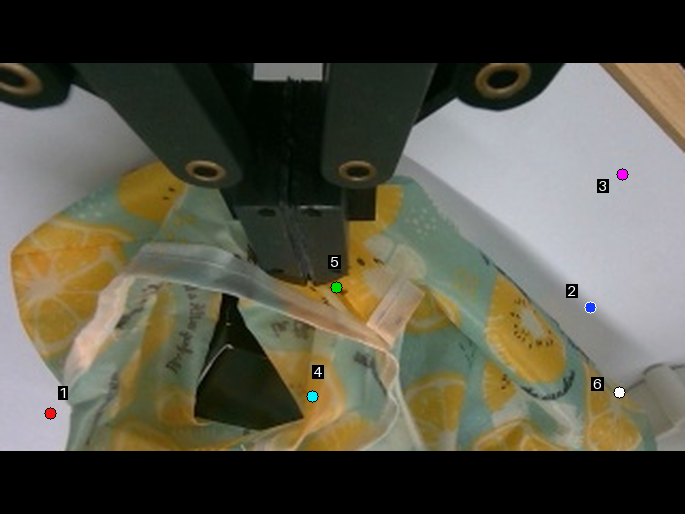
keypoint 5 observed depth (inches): 5.5
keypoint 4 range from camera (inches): 6.0
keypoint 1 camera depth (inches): 10.7
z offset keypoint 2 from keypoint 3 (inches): 2.0
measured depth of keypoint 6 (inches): 8.0
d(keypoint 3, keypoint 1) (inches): 12.8
